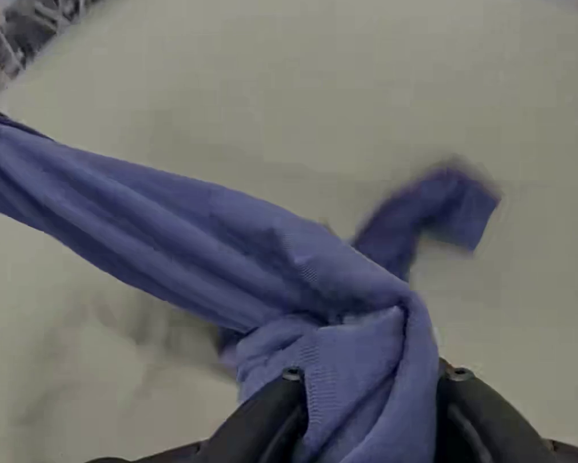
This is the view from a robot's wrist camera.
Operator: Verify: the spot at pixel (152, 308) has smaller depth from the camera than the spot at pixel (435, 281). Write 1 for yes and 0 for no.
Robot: 0
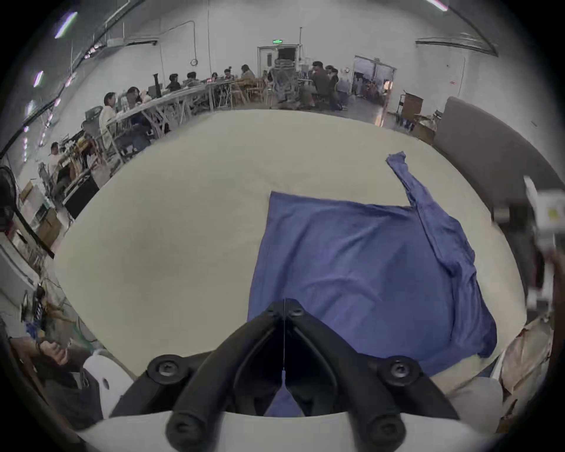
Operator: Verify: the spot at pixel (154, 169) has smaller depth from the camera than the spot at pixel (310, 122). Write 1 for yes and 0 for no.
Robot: 1
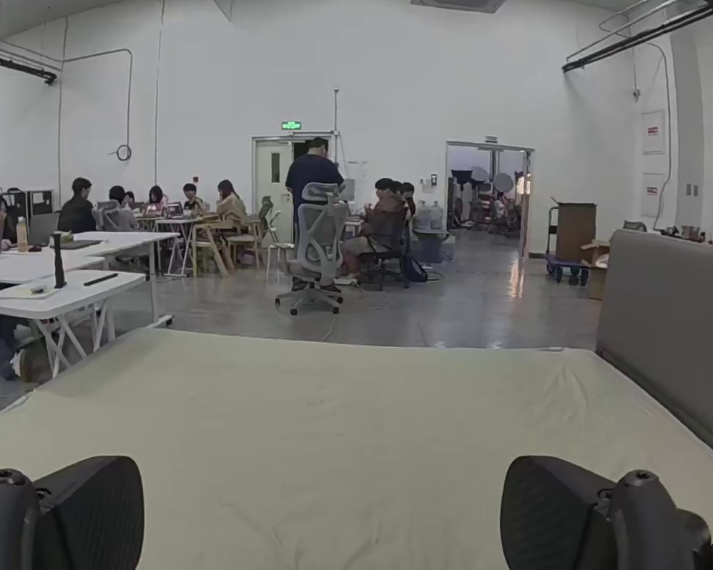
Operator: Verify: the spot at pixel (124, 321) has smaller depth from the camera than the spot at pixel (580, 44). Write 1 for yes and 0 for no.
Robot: 1
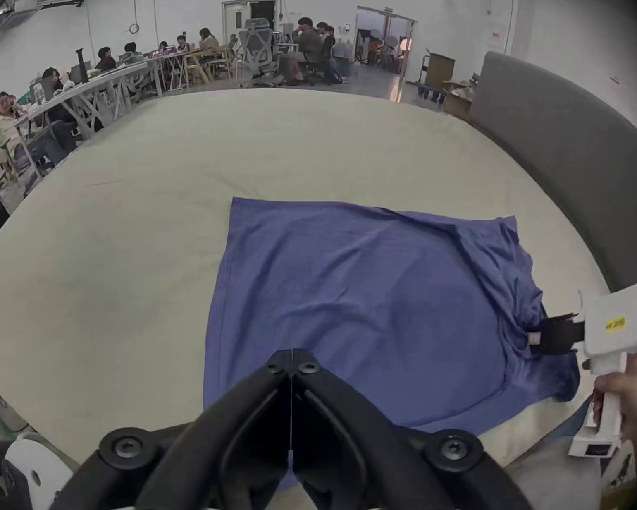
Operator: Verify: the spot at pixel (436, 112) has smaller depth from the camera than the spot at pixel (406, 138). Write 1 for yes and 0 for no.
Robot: 0
